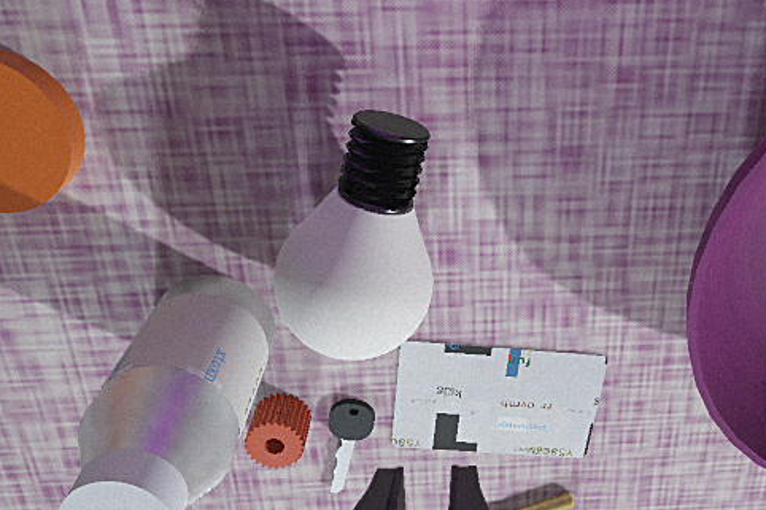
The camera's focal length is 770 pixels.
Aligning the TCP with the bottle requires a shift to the left.
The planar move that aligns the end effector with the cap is 14.0 cm to the left and 4.3 cm up.
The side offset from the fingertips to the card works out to 1.5 cm to the right.
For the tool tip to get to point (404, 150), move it 1.5 cm to the left, 4.1 cm up and 12.6 cm forward.
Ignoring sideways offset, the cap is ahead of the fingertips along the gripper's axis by 14.4 cm.
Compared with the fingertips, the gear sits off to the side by 7.1 cm to the left.
